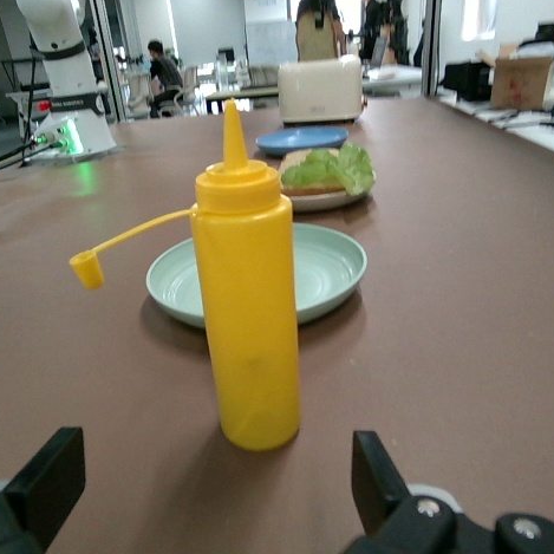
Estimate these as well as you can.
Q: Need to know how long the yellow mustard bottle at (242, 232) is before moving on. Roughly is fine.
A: 18 centimetres
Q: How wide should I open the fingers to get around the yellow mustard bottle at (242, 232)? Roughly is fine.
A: 5 centimetres
